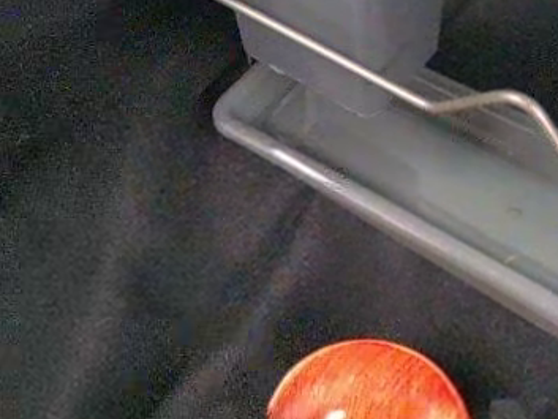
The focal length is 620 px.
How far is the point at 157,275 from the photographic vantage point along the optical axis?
0.767ft

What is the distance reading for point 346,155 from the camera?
23.5cm

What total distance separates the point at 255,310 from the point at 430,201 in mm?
73

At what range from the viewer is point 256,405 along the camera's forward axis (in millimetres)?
207

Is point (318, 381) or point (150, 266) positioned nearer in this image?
point (318, 381)

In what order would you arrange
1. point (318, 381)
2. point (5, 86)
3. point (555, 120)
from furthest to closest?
point (5, 86)
point (555, 120)
point (318, 381)

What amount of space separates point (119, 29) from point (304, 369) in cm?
20.0

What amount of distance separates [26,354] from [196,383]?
2.48 inches

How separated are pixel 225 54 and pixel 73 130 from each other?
0.074 metres

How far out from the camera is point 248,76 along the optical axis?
25.1cm

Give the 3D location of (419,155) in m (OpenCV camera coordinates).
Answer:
(0.053, -0.020, 0.230)

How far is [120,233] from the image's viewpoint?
0.245m

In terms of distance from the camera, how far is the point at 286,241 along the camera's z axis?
23.4cm

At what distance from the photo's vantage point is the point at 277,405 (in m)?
0.175

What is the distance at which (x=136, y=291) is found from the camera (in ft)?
0.760

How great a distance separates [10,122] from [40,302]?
3.56 inches

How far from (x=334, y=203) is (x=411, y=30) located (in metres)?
0.078

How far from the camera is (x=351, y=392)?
176 millimetres

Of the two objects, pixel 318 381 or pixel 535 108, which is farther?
pixel 318 381

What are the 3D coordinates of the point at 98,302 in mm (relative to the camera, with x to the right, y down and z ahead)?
(-65, 34, 232)

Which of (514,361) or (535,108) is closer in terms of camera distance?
(535,108)

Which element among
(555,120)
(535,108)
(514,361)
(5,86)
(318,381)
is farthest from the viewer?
(5,86)

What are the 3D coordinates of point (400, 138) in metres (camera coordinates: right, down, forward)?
(0.047, -0.027, 0.235)
